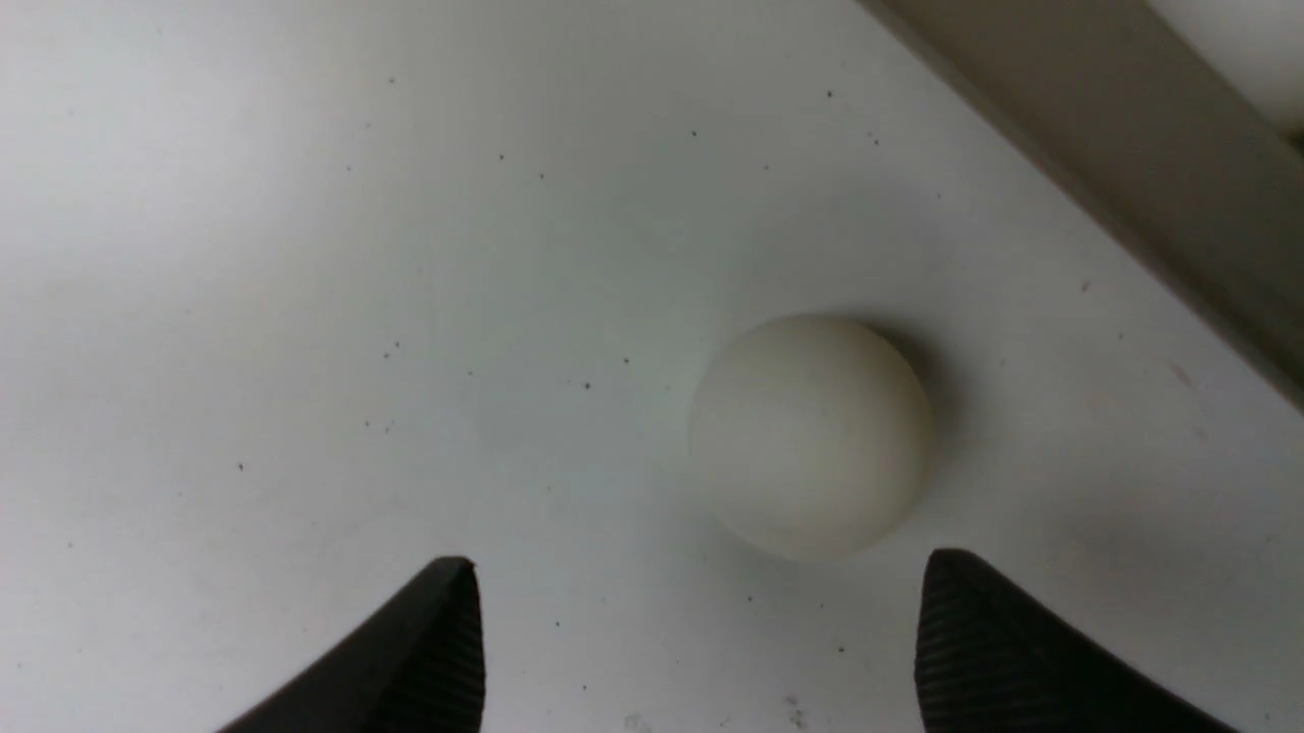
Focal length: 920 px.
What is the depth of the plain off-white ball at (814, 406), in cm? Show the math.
True size ≈ 3.9 cm
Endpoints: (789, 558), (829, 318)
Size in pixels = sqrt((829 - 789)^2 + (558 - 318)^2) = 243 px
Depth = focal length * true size / size in pixels = 920 * 3.9 / 243 = 14.8 cm
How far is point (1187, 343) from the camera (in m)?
0.174
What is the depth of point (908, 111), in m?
0.164
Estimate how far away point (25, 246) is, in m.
0.160
